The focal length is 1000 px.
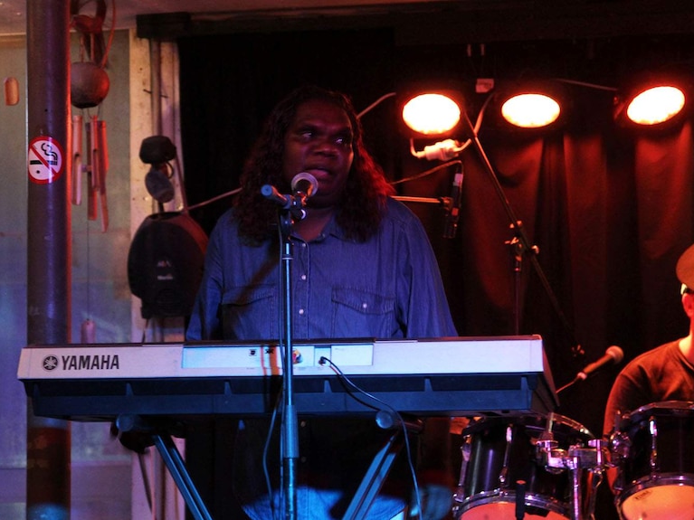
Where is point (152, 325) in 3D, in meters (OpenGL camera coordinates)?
(-1.13, -0.38, -5.79)

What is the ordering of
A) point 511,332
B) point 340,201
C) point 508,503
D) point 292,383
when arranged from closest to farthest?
point 292,383 → point 340,201 → point 508,503 → point 511,332

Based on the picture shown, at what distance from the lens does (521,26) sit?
18.4 ft

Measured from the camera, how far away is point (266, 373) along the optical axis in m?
2.33

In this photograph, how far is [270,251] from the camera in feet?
10.2

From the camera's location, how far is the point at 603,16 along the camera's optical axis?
5578 millimetres

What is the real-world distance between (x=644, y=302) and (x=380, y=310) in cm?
309

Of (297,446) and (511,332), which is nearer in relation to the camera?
(297,446)

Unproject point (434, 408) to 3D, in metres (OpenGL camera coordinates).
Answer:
(0.20, -0.34, -2.30)

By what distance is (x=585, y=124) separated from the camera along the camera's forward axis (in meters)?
5.80

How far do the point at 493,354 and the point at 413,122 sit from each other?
353cm

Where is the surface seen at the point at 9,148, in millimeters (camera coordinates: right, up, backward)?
(-2100, 693, -6174)

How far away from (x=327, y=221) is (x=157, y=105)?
3.10 meters

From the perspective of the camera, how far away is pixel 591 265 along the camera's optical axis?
5679mm

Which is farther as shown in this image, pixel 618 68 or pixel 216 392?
pixel 618 68

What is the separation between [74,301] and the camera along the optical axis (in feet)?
19.9

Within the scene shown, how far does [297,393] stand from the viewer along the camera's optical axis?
234 cm

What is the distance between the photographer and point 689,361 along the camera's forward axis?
16.9 feet

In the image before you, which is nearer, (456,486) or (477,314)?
(456,486)

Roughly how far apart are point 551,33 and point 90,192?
106 inches

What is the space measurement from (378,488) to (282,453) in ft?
1.10

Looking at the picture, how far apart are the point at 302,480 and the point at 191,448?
10.00 feet

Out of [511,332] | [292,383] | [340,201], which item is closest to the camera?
[292,383]
